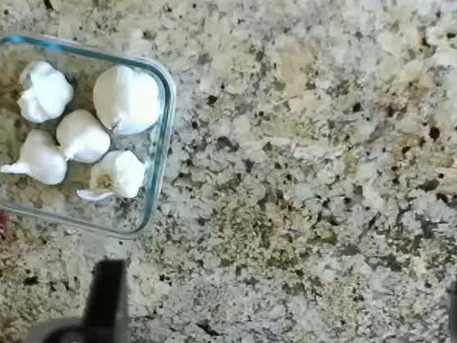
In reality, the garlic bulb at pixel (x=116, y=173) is 5.4 cm wide.
